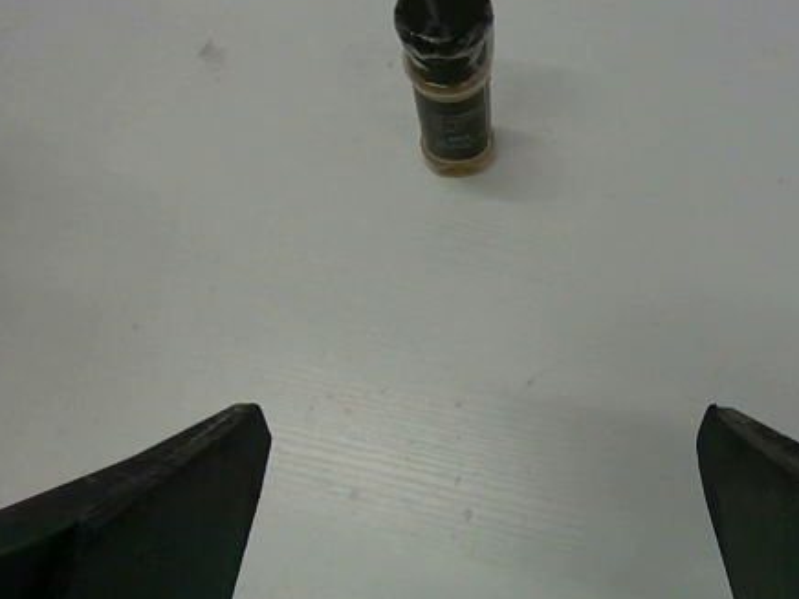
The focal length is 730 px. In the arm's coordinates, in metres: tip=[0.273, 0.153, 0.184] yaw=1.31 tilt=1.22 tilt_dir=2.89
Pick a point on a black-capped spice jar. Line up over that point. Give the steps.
Black-capped spice jar: pixel (444, 21)
Spot straight below the gripper: (500, 513)
Error right in the picture ≈ -0.017 m
Error up in the picture ≈ 0.182 m
Picture right, in the arm's axes = (cos(yaw), sin(yaw)) = (cos(1.31), sin(1.31)) = (0.258, 0.966)
Picture up, in the arm's axes = (-sin(yaw), cos(yaw)) = (-0.966, 0.258)
Move = error right × picture right + error up × picture up = -0.017 × (0.258, 0.966) + 0.182 × (-0.966, 0.258) = (-0.180, 0.031) m
Goal = tip + move = (0.273, 0.153) + (-0.180, 0.031) = (0.093, 0.184) m
Length of the move = √((-0.180)² + 0.031²) = 0.183 m
Lined up already (within 0.02 m)? 0.183 ≥ 0.02, so no
